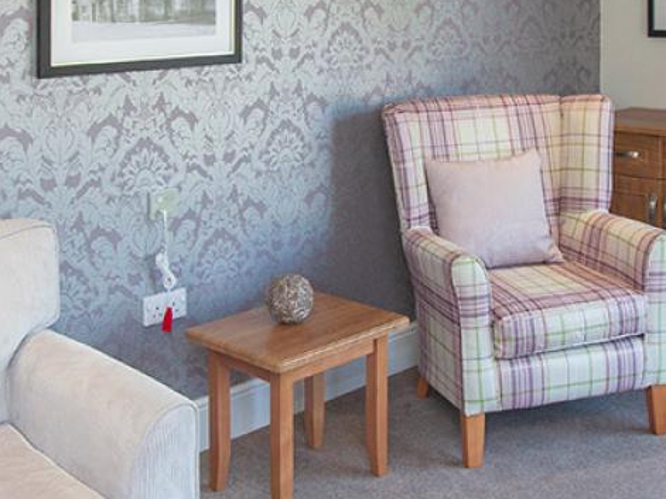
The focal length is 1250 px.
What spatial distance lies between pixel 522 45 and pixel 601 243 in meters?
1.11

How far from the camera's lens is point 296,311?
11.2 ft

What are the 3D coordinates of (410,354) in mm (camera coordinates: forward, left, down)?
(4458, -278, 372)

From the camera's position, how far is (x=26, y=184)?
3274 mm

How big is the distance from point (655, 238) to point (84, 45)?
1707 mm

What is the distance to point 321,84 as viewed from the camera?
13.1 ft

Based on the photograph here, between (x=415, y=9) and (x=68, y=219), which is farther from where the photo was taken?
(x=415, y=9)

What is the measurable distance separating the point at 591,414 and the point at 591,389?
1.11ft

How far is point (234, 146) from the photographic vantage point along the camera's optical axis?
3753 millimetres

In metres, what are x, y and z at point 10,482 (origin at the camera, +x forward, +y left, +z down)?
(2.49, 0.62, 0.45)

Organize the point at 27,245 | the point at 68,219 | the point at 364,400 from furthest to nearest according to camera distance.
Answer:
the point at 364,400 > the point at 68,219 > the point at 27,245

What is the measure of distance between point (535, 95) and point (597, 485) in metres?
1.55

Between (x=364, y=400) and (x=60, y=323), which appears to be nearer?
(x=60, y=323)

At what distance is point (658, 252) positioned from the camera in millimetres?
3619

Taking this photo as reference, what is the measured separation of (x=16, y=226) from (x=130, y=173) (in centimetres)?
67

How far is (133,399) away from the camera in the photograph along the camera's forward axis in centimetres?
248

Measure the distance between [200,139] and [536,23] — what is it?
172cm

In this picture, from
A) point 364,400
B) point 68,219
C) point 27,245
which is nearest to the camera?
point 27,245

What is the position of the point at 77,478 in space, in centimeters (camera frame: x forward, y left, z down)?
(255, 51, 46)

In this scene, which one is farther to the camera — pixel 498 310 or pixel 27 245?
pixel 498 310

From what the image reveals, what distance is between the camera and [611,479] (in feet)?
11.3

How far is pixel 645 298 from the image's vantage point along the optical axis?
12.0 ft

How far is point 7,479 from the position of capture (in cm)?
251
